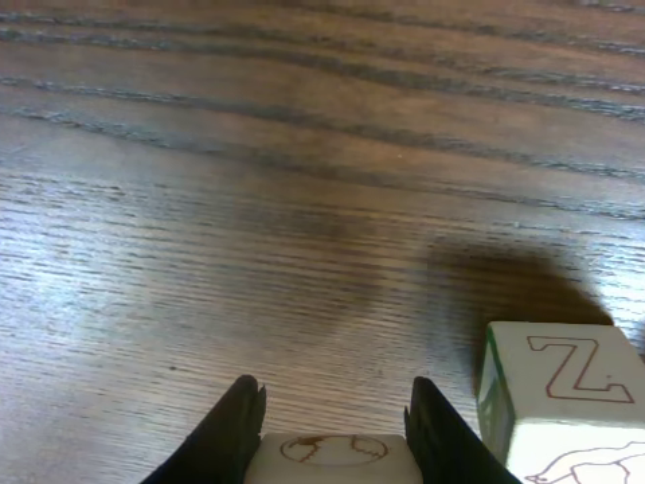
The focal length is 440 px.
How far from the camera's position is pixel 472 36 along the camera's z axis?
7.9 centimetres

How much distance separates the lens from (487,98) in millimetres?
83

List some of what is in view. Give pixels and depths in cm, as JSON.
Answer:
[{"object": "pale block", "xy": [331, 456], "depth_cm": 8.3}]

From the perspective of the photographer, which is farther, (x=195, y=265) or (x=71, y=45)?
(x=195, y=265)

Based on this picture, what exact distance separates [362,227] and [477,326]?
0.039 m

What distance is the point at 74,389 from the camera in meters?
0.142

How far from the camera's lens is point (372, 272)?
0.344 ft

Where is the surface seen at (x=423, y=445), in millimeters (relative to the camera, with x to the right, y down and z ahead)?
(18, 36, 77)

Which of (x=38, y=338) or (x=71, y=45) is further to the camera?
(x=38, y=338)

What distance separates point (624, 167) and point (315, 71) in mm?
64

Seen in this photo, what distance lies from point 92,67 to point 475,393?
12.2 cm

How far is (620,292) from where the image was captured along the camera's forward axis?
0.098 m

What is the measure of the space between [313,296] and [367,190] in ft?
0.104

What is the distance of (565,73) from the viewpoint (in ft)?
0.259

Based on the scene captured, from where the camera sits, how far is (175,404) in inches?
5.44

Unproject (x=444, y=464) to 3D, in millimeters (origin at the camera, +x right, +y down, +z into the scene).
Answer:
(18, 34, 65)

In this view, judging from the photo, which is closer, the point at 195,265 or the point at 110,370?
the point at 195,265

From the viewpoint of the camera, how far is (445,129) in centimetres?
8.7
